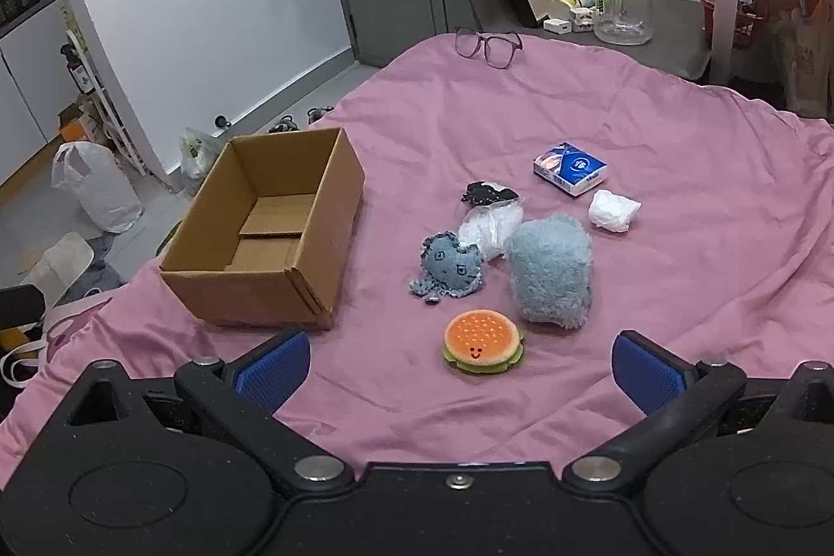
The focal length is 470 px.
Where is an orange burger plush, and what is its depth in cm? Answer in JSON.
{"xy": [482, 343], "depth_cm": 36.0}
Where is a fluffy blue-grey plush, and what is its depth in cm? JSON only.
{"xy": [550, 270], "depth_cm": 35.0}
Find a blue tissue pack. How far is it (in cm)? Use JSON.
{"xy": [571, 169], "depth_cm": 50.8}
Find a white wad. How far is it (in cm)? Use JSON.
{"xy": [614, 210], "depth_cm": 43.9}
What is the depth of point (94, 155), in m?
1.118
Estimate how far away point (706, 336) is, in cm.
33.7
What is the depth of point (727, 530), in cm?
3.9
